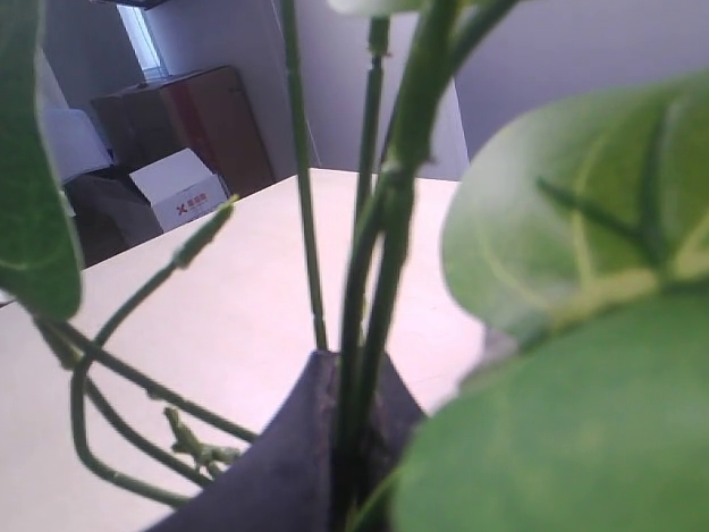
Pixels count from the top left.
Prompt: Is the spot at pixel (96,67) less than 100 cm from the camera?
Response: No

Prompt: I'd like to know the distance between the spot at pixel (124,289) and the spot at pixel (178,216). Use cm. Use a full sentence.
Response: The actual distance between the spot at pixel (124,289) and the spot at pixel (178,216) is close to 108.6 cm.

Prompt: Straight-line distance, the spot at pixel (253,323) to the spot at pixel (249,429), in cm? Use a full sentence.
Response: The distance separating the spot at pixel (253,323) and the spot at pixel (249,429) is roughly 12.7 cm.

Prompt: What distance is the spot at pixel (249,429) from the camera at, in cm? Use a full sentence.
Response: The spot at pixel (249,429) lies at roughly 33.6 cm from the camera.

Prompt: Estimate the true distance between the spot at pixel (96,67) and the spot at pixel (112,57). Use cm. Use a full sentence.
Response: The real-world distance between the spot at pixel (96,67) and the spot at pixel (112,57) is approximately 7.0 cm.

Prompt: what is the distance from camera to the spot at pixel (178,216) minus the distance to the spot at pixel (253,323)
Use cm. Use a full sentence.
Response: The depth gap between the spot at pixel (253,323) and the farther spot at pixel (178,216) is 117.7 cm.

